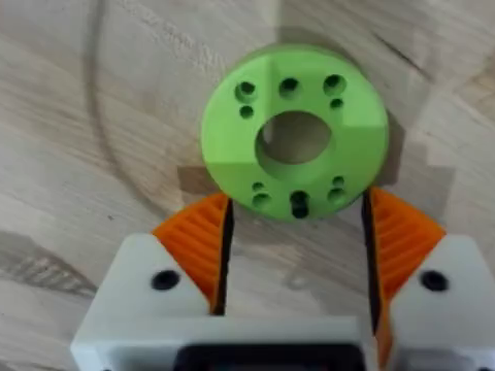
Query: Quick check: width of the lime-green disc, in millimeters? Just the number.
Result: 85
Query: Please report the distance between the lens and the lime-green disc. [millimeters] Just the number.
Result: 160
